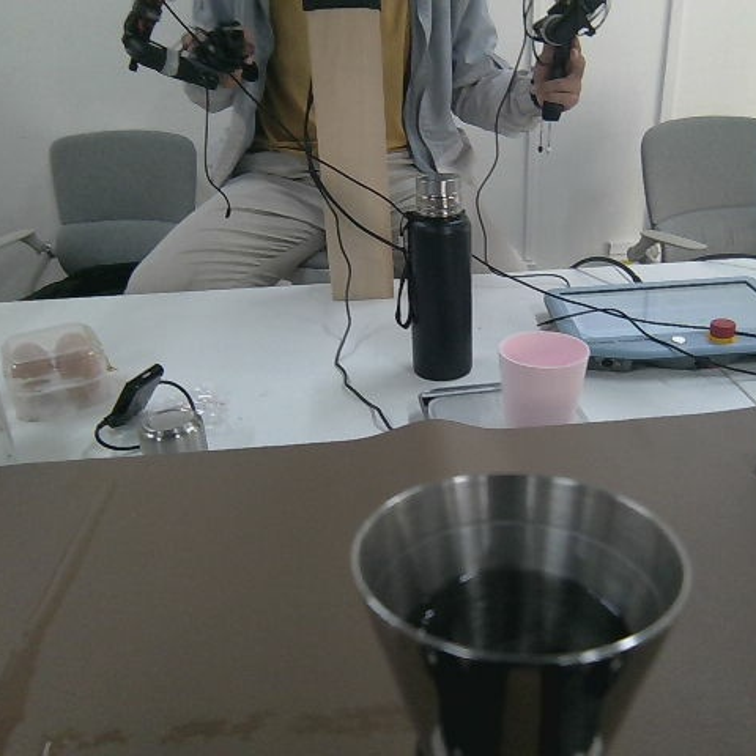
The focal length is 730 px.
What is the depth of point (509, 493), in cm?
22.8
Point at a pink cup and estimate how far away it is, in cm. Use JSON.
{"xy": [544, 363], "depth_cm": 62.1}
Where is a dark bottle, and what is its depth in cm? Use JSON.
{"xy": [438, 224], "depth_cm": 77.7}
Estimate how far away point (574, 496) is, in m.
0.226
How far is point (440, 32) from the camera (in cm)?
138.8
